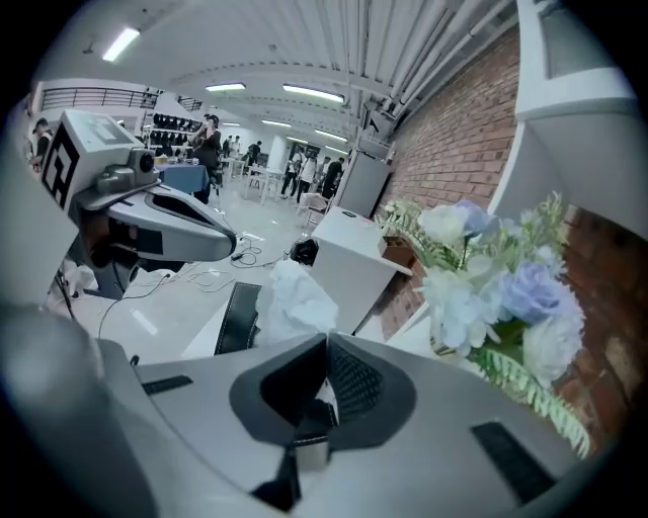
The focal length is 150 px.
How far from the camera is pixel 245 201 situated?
2.973m

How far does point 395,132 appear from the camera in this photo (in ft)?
8.422

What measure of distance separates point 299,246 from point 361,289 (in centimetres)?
94.1

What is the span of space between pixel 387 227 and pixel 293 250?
3.284 feet

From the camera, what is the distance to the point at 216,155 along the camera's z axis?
1.935 metres

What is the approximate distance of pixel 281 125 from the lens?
10.608 ft

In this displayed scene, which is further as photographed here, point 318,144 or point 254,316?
point 318,144

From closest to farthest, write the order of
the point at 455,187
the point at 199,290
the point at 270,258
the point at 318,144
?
the point at 455,187
the point at 199,290
the point at 270,258
the point at 318,144

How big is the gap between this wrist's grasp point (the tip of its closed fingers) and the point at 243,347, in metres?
0.097

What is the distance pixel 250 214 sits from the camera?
2511 mm

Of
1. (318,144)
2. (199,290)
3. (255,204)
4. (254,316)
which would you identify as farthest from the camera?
(318,144)

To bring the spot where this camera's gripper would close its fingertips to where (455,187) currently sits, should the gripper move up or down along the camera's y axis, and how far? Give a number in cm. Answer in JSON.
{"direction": "up", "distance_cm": 42.1}

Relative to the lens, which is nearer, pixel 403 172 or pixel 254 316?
pixel 254 316

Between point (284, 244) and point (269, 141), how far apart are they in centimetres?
345.6

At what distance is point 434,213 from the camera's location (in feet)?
0.374

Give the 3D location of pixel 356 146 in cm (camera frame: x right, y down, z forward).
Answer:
(51.0, -195.9, 227.5)

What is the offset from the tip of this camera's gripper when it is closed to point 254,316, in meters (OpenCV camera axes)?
(-0.083, 0.018, 0.066)

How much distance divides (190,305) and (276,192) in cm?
347.4

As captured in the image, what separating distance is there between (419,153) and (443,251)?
165.5 cm

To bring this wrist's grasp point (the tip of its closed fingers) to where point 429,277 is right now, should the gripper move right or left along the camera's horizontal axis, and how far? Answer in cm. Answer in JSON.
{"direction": "right", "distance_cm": 8.7}

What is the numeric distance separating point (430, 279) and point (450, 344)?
0.049 metres

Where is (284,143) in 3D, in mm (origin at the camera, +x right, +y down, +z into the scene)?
(-1166, -3120, 3455)

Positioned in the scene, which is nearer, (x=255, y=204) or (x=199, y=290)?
(x=199, y=290)

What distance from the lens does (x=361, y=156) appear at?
1.808 m

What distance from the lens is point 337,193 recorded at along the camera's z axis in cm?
207.8

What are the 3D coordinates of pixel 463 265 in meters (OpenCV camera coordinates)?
(0.099, 0.005, 0.091)

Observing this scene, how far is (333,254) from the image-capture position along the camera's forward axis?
812 mm
